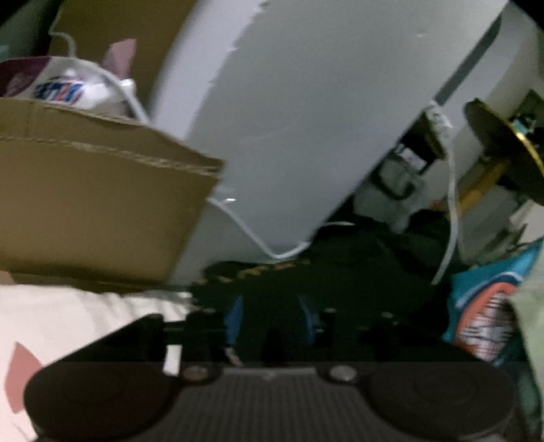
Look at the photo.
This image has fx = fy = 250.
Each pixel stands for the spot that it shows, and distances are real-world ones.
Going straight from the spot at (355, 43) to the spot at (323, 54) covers 32mm.
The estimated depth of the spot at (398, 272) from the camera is 403mm.
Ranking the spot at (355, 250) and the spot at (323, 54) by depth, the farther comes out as the spot at (355, 250).
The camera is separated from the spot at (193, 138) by 190mm.
